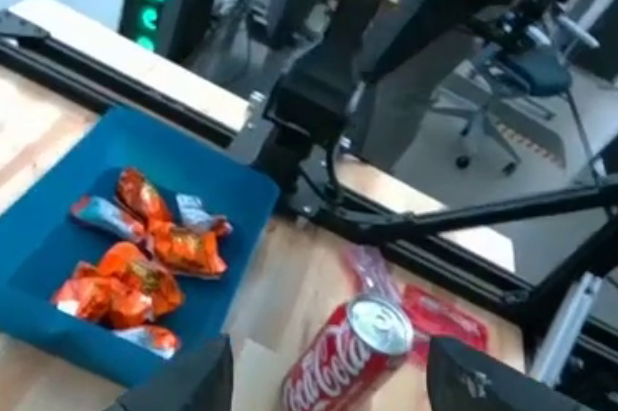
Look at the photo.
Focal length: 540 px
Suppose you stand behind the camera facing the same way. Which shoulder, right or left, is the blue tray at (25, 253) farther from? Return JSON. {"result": "right"}
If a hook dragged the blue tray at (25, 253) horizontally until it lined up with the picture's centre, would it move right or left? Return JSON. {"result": "right"}
